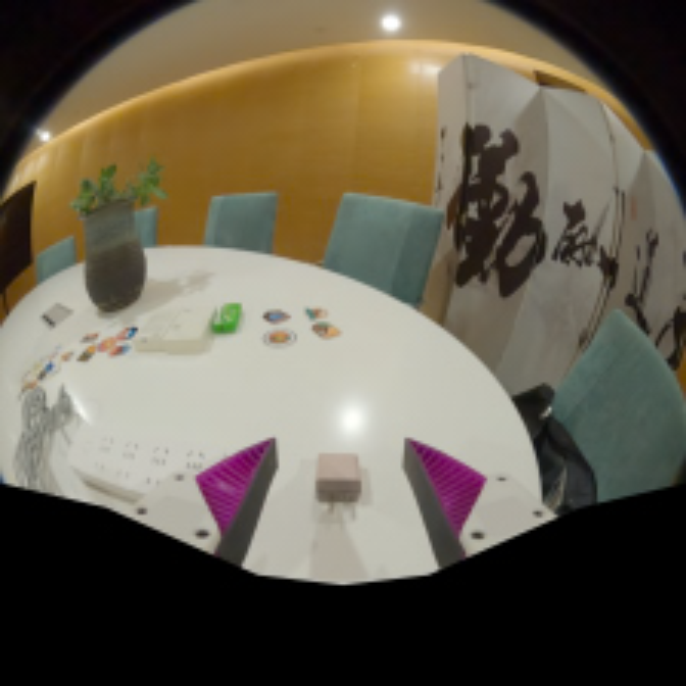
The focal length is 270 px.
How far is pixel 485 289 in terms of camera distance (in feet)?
3.564

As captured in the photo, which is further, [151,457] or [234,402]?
[234,402]

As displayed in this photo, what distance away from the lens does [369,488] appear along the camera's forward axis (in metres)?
0.238

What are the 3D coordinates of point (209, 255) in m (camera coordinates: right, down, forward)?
(-0.508, -0.328, 0.892)

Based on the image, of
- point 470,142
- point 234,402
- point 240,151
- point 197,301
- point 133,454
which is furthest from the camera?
point 240,151

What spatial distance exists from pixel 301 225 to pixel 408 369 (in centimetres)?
232.6

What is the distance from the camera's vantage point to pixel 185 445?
8.79 inches

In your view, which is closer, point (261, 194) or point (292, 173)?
point (261, 194)

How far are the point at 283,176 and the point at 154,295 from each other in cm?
211.0

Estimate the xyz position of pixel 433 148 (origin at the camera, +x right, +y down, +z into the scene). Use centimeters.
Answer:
(71.0, -152.8, 161.0)

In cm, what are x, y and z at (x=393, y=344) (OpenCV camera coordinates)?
(8.7, 0.4, 46.2)

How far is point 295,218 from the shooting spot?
2.343 meters

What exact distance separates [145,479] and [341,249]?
3.624 feet

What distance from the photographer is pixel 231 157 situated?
6.689 ft

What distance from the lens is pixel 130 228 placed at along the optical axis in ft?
1.460

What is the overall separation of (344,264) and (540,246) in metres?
0.930

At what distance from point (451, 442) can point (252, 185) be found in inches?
108.17

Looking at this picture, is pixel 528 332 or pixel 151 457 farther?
pixel 528 332

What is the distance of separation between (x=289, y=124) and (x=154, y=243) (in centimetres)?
166.0

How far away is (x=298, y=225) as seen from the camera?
2.372 m

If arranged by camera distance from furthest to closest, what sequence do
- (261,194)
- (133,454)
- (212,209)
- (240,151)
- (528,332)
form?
1. (240,151)
2. (212,209)
3. (261,194)
4. (528,332)
5. (133,454)

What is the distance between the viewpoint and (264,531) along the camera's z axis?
0.188m

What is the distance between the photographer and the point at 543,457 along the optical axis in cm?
40.0
